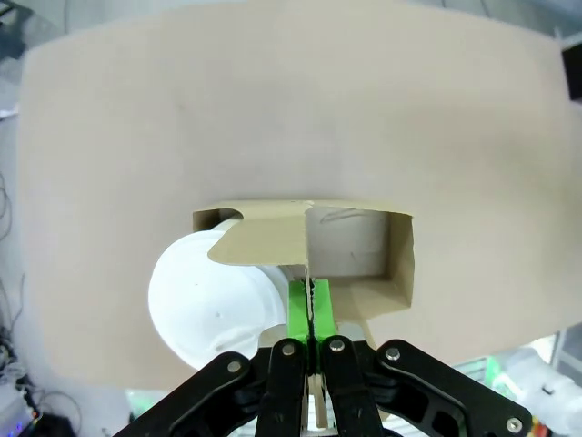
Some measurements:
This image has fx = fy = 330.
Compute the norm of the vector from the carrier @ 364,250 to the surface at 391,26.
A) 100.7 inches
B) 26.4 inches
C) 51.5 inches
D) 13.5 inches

D) 13.5 inches

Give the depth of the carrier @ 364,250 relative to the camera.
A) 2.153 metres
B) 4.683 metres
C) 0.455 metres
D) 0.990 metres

C) 0.455 metres

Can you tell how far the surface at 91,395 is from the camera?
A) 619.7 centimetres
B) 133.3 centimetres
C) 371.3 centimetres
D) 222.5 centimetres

B) 133.3 centimetres

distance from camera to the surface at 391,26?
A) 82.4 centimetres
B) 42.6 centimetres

B) 42.6 centimetres

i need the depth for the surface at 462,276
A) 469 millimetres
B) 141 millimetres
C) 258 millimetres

A) 469 millimetres

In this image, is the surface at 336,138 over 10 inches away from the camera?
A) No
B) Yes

B) Yes

